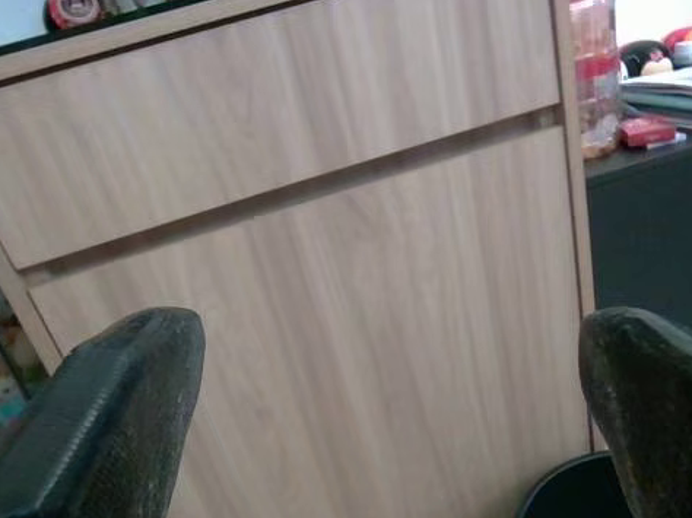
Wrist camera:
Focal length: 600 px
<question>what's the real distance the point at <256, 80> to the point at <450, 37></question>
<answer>7.3in</answer>
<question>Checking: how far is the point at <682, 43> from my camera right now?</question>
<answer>43.5in</answer>
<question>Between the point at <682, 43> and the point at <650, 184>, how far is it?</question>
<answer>17.1in</answer>
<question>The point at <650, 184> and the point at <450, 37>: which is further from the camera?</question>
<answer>the point at <650, 184></answer>
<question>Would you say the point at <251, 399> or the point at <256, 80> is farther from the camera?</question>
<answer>the point at <251, 399></answer>
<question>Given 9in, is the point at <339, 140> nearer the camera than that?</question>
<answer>no</answer>
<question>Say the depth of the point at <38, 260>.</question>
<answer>21.4in</answer>
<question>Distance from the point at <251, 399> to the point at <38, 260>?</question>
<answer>10.1in</answer>
